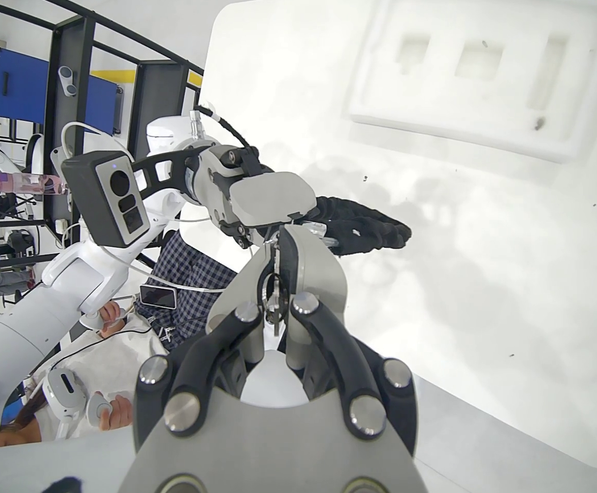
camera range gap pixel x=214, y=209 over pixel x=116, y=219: 6 cm.
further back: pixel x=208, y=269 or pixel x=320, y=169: Pixel x=208, y=269.
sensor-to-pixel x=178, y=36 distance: 136 cm.
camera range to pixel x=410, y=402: 7 cm.
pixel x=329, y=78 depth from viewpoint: 43 cm.
